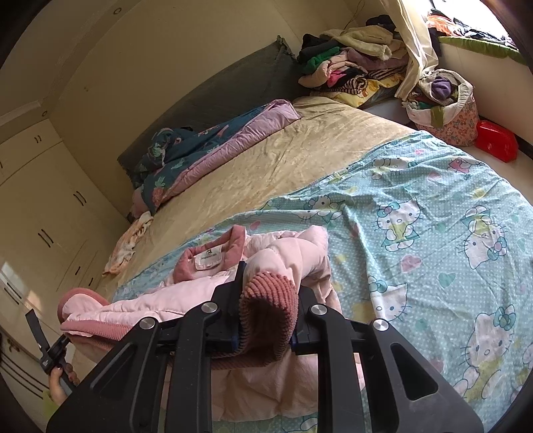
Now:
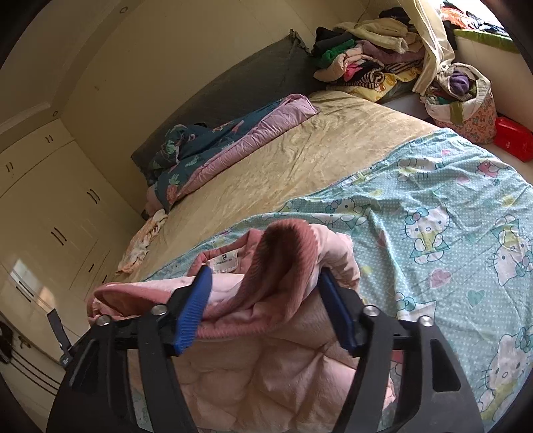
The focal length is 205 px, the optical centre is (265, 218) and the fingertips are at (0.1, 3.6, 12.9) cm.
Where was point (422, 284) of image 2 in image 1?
[393, 268]
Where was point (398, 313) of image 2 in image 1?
[371, 295]
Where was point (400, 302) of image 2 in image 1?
[373, 284]
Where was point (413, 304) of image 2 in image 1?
[385, 287]
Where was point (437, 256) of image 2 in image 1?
[408, 244]
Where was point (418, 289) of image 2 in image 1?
[389, 273]
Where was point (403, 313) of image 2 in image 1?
[376, 294]
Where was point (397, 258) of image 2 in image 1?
[369, 247]
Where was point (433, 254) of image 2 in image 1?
[403, 242]
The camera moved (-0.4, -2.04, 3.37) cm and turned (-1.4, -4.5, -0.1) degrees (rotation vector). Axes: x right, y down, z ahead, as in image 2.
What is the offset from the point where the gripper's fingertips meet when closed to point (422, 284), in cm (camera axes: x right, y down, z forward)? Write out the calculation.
Same point in image 1: (393, 268)
Lens distortion: too large to triangulate
Depth ~ 20.7 cm
Right of the camera ~ 21.3 cm
Down from the camera ~ 8.9 cm
From the fingertips = (right, down, depth) - fingertips = (21.3, 8.9, 20.7) - (0.1, 3.6, 12.9) = (21.2, 5.3, 7.8) cm
Between the fingers? no
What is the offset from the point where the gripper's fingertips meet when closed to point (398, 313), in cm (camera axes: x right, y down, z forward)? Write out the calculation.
Same point in image 1: (371, 295)
Lens distortion: too large to triangulate
Depth ~ 19.6 cm
Right of the camera ~ 16.7 cm
Down from the camera ~ 11.9 cm
From the fingertips = (right, down, depth) - fingertips = (16.7, 11.9, 19.6) - (0.1, 3.6, 12.9) = (16.6, 8.3, 6.7) cm
Between the fingers? no
